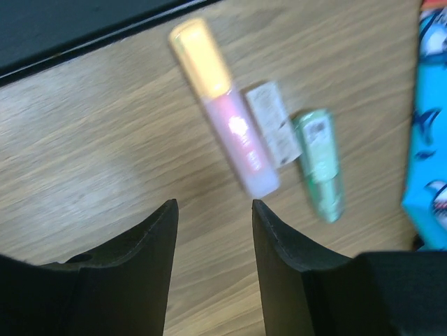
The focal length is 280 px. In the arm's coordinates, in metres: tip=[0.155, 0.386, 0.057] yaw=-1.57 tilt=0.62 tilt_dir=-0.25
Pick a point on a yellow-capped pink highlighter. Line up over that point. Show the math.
Yellow-capped pink highlighter: at (223, 119)
Spot straight below the gripper: (204, 181)
Error right in the image ≈ 0.011 m
Error up in the image ≈ 0.043 m
Image right, in the arm's axes = (cos(yaw), sin(yaw)) = (cos(-1.57), sin(-1.57)) = (0.001, -1.000)
Image up, in the arm's axes = (-sin(yaw), cos(yaw)) = (1.000, 0.001)
Move = error right × image right + error up × image up = 0.011 × (0.001, -1.000) + 0.043 × (1.000, 0.001) = (0.043, -0.011) m
New position = tip + move = (0.155, 0.386) + (0.043, -0.011) = (0.198, 0.375) m
Length of the move = √(0.043² + (-0.011)²) = 0.044 m
Lined up before moving (within 0.02 m)? 0.044 ≥ 0.02, so no
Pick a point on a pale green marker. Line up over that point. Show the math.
Pale green marker: at (320, 165)
Spot straight below the gripper: (204, 181)
Error right in the image ≈ 0.079 m
Error up in the image ≈ 0.010 m
Image right, in the arm's axes = (cos(yaw), sin(yaw)) = (cos(-1.57), sin(-1.57)) = (0.001, -1.000)
Image up, in the arm's axes = (-sin(yaw), cos(yaw)) = (1.000, 0.001)
Move = error right × image right + error up × image up = 0.079 × (0.001, -1.000) + 0.010 × (1.000, 0.001) = (0.010, -0.079) m
New position = tip + move = (0.155, 0.386) + (0.010, -0.079) = (0.165, 0.307) m
Length of the move = √(0.010² + (-0.079)²) = 0.080 m
Lined up before moving (within 0.02 m)? 0.080 ≥ 0.02, so no
